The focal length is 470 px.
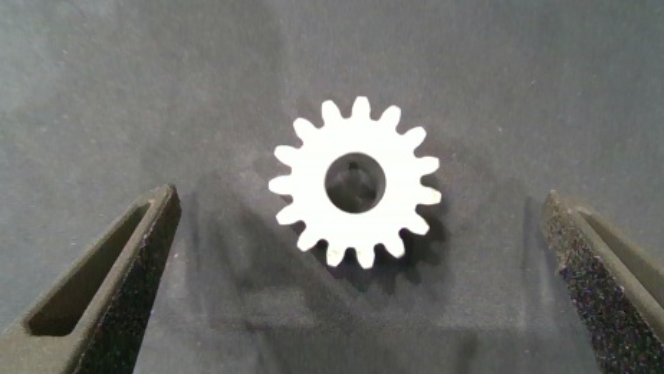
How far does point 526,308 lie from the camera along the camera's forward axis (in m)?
0.140

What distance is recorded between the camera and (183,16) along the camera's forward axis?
0.466 ft

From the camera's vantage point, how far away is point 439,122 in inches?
5.61

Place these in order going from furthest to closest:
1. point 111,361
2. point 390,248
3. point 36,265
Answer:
point 36,265
point 390,248
point 111,361

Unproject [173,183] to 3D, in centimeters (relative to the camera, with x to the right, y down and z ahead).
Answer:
(-4.8, -0.1, 13.9)

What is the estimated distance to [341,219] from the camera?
11.6 cm

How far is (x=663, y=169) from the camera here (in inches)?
5.66

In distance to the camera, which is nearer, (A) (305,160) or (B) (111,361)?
(B) (111,361)

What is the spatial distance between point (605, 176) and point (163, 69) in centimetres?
13.8

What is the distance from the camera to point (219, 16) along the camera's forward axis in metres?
0.142

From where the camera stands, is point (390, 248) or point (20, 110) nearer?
point (390, 248)

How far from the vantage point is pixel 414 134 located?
11.8 cm

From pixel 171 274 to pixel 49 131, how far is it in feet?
0.185

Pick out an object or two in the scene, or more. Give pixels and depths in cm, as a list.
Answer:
- smaller gear (355, 184): 14.0 cm

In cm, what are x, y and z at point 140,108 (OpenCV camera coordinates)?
(-5.8, -2.3, 14.0)

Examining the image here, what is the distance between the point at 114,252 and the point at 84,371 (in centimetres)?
3.0

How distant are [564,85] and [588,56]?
0.012m

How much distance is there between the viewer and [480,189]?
5.58 inches
